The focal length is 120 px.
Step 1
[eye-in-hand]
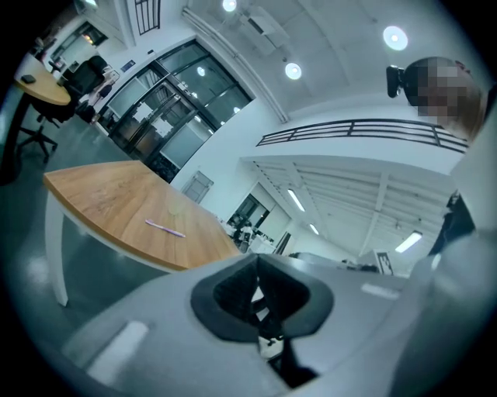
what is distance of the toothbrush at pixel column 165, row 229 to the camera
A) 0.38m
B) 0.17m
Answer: A
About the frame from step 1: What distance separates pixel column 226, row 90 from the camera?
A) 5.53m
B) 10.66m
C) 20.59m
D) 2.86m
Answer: D
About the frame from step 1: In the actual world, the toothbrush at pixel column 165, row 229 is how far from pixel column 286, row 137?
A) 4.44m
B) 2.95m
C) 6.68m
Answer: B
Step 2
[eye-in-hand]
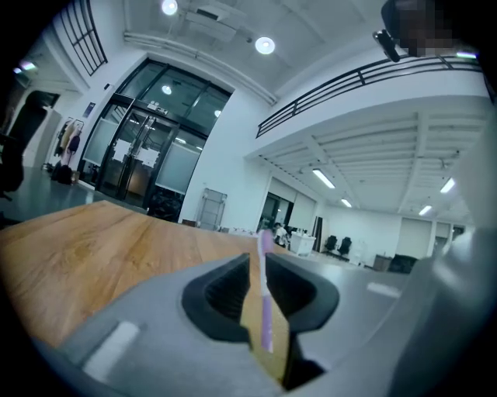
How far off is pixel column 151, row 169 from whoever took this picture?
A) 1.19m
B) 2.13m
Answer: B
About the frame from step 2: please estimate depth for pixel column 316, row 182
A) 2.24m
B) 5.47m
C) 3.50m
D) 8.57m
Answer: C
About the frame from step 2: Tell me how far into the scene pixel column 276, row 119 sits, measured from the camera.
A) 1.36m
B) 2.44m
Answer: B
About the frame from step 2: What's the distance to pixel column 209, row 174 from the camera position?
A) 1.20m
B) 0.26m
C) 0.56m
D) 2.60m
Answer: D
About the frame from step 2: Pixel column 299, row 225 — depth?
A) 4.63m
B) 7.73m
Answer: A
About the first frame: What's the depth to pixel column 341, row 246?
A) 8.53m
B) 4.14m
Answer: B
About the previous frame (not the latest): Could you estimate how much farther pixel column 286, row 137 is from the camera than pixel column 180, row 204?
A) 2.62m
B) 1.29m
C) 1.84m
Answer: C
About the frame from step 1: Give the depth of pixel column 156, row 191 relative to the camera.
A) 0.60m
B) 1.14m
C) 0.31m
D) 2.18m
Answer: A
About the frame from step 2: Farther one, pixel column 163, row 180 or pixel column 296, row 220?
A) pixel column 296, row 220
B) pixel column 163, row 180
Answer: A
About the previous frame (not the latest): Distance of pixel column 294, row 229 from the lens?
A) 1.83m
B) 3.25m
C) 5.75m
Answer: C
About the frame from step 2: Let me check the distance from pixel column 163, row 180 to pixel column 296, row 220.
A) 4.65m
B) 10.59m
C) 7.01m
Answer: A
